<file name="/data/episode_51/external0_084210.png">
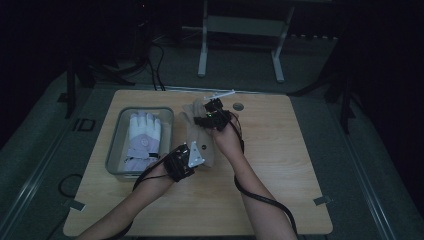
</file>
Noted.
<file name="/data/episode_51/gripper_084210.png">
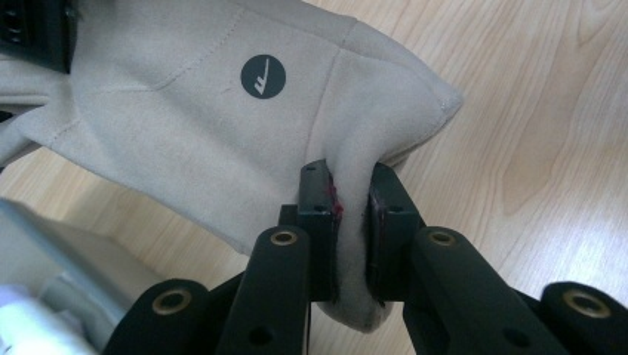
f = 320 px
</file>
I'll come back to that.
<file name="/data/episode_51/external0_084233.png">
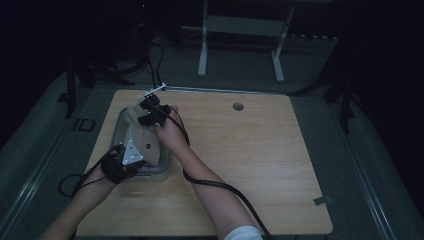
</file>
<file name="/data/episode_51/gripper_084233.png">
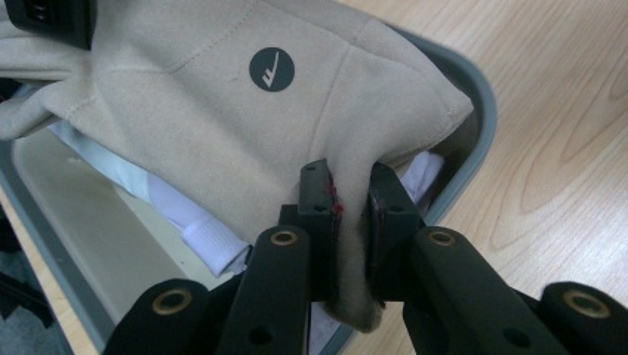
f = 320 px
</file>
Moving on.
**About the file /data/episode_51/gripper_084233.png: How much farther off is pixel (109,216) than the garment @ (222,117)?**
roughly 8.9 cm

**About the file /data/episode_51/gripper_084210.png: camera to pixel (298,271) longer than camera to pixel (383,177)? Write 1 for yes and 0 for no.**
0

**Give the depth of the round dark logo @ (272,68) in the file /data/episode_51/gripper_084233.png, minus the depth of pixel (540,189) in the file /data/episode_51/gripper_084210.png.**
-4.2 cm

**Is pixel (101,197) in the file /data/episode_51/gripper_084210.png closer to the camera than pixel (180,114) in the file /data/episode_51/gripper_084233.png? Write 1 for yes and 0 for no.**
0

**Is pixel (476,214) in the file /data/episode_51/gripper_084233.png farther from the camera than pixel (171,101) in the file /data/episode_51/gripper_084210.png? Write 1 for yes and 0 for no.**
1

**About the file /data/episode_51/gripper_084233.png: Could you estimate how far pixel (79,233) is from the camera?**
roughly 19.6 cm

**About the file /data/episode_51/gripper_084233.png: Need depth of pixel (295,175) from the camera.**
roughly 13.3 cm

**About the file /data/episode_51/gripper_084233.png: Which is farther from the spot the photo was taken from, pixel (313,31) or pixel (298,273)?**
pixel (313,31)

